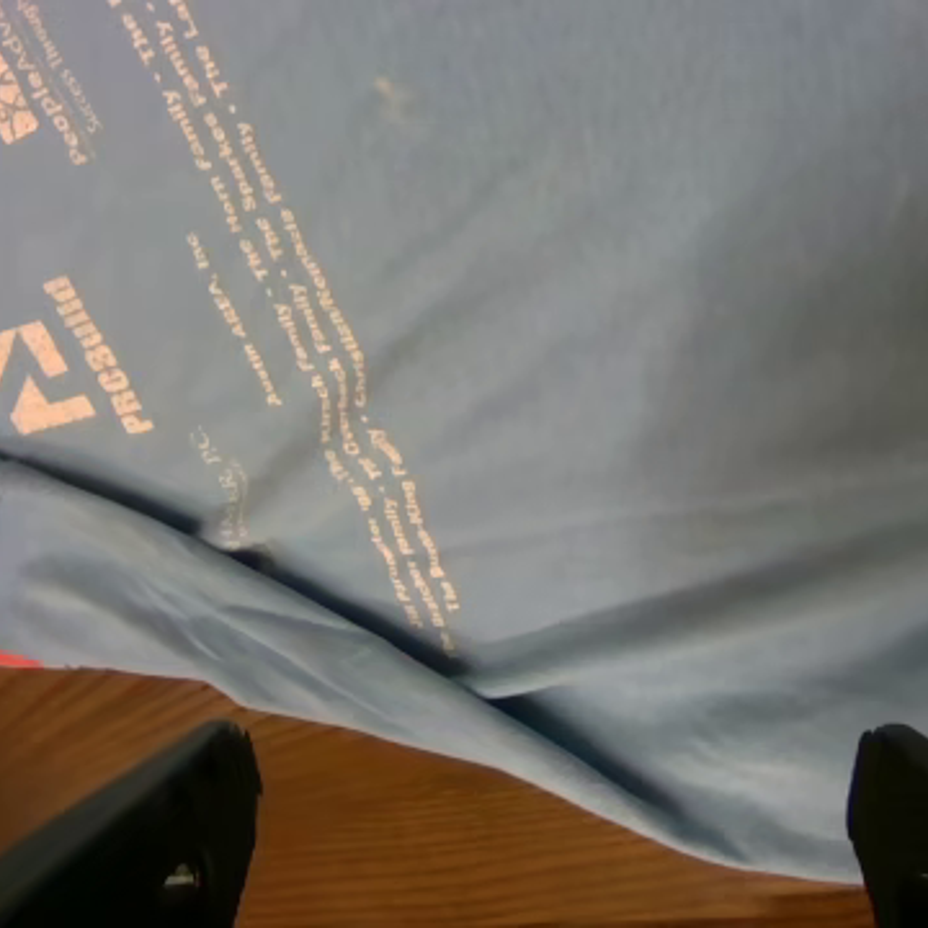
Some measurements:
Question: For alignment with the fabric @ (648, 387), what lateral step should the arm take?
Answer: 2.4 cm to the right

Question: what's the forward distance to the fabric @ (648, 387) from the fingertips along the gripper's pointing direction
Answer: 13.5 cm

